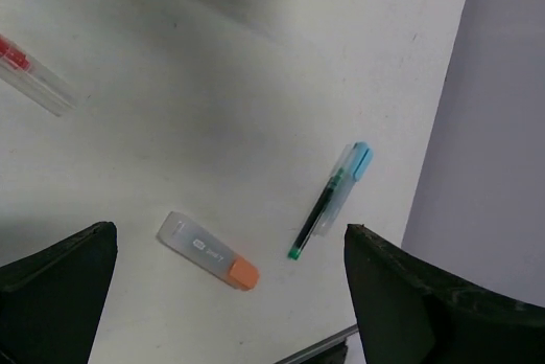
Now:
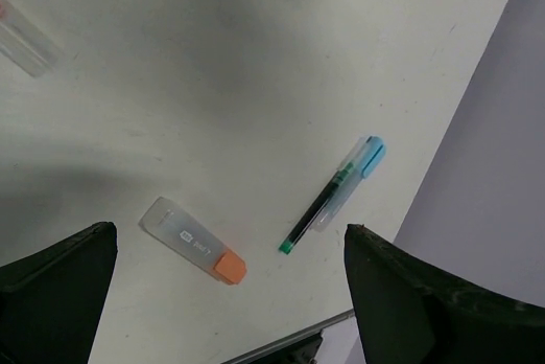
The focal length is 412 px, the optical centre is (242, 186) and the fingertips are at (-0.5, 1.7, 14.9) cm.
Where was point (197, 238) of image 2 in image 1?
[209, 246]
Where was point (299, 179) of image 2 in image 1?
[294, 187]
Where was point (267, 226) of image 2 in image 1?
[273, 233]
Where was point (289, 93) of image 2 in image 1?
[272, 110]
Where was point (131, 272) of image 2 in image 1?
[153, 283]
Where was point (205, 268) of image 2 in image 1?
[219, 275]
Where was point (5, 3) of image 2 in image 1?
[33, 61]
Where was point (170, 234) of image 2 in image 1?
[184, 244]
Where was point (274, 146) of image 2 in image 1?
[266, 159]
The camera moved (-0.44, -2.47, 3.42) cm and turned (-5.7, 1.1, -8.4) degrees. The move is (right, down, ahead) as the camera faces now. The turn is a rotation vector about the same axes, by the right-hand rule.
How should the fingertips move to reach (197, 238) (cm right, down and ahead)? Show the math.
Same point in image 1: (209, 246)
Lens distortion: small
Without the rotation = (209, 246) rotated by (5.7, -1.1, 8.4) degrees = (196, 199)
Parallax in y = 199 - 238 = -39 px
Pixels from centre = 199 - 186 = 13 px
Depth = (focal length * move down - pixels from centre * move ahead) / parallax = (412 * (-2.47) - 13 * 3.42) / (-39) = (-1017.64 - 44.46) / (-39) = -1062.1 / (-39) = 27.2 cm
Right of the camera = (x - centre x) * depth / focal length = (197 - 242) * 27.2 / 412 = -3.0 cm
Down from the camera = (y - centre y) * depth / focal length = (238 - 186) * 27.2 / 412 = 3.4 cm
Offset = (right, down, depth) - fingertips = (-3.0, 3.4, 27.2) - (-0.5, 1.7, 14.9) = (-2.5, 1.7, 12.3) cm
Between the fingers? no
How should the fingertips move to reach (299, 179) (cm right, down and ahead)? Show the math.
Same point in image 1: (294, 187)
Lens distortion: small
Without the rotation = (294, 187) rotated by (5.7, -1.1, 8.4) degrees = (288, 153)
Parallax in y = 153 - 179 = -26 px
Pixels from centre = 153 - 186 = -33 px
Depth = (focal length * move down - pixels from centre * move ahead) / parallax = (412 * (-2.47) - (-33) * 3.42) / (-26) = (-1017.64 - (-112.86)) / (-26) = -904.78 / (-26) = 34.8 cm
Right of the camera = (x - centre x) * depth / focal length = (299 - 242) * 34.8 / 412 = 4.8 cm
Down from the camera = (y - centre y) * depth / focal length = (179 - 186) * 34.8 / 412 = -0.6 cm
Offset = (right, down, depth) - fingertips = (4.8, -0.6, 34.8) - (-0.5, 1.7, 14.9) = (5.3, -2.3, 19.9) cm
Between the fingers? no
